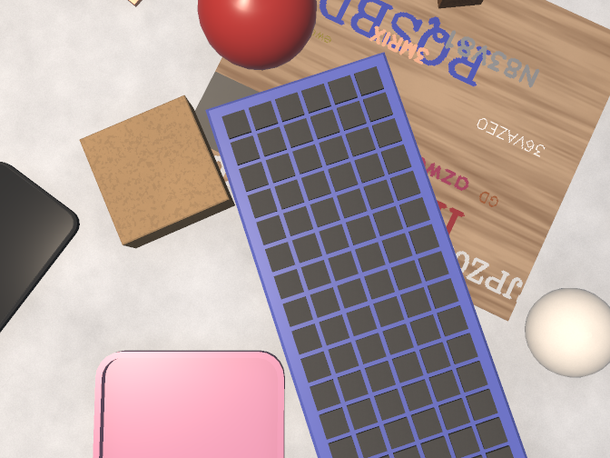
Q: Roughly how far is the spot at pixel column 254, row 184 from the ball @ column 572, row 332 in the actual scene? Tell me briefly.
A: roughly 22.0 cm
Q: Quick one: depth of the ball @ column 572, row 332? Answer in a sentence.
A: I'd say 38.7 cm.
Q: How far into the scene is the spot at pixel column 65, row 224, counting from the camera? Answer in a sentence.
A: I'd say 44.7 cm.
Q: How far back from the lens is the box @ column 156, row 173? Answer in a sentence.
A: The box @ column 156, row 173 sits about 42.4 cm away.
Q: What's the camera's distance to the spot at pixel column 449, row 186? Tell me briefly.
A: Roughly 45.2 cm from the viewpoint.
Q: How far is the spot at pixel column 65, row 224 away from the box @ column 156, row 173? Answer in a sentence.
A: It comes to 7.8 cm.
